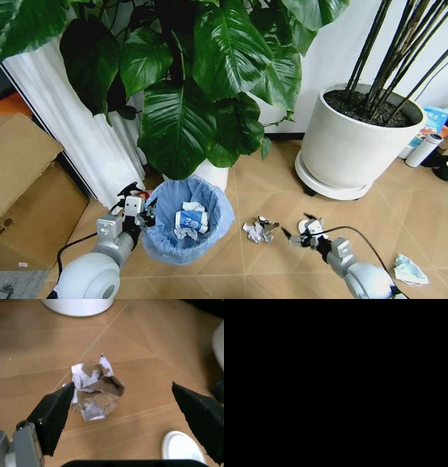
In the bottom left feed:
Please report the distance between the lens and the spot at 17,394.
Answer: About 27.3 centimeters.
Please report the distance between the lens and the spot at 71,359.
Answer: About 33.9 centimeters.
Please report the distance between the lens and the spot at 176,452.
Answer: About 24.4 centimeters.
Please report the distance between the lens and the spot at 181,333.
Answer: About 46.1 centimeters.
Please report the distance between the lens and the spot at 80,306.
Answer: About 40.8 centimeters.
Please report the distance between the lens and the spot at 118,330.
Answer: About 42.4 centimeters.
